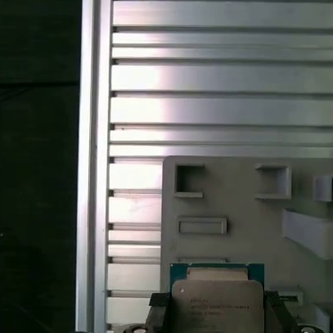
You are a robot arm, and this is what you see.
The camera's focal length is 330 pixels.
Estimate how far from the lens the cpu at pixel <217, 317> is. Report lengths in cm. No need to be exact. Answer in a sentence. From the viewpoint of this photo, the cpu at pixel <217, 317> is 15 centimetres away.
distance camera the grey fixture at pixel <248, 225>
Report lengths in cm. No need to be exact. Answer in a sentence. The camera is separated from the grey fixture at pixel <248, 225> by 37 centimetres.
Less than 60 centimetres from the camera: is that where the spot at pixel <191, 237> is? Yes.
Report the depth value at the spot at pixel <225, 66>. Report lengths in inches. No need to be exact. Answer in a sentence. In camera coordinates, the spot at pixel <225, 66> has a depth of 15 inches.
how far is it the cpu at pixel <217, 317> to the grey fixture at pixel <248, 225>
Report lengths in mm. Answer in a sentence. The real-world distance between the cpu at pixel <217, 317> and the grey fixture at pixel <248, 225> is approximately 235 millimetres.
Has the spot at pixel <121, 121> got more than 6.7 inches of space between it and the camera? Yes.
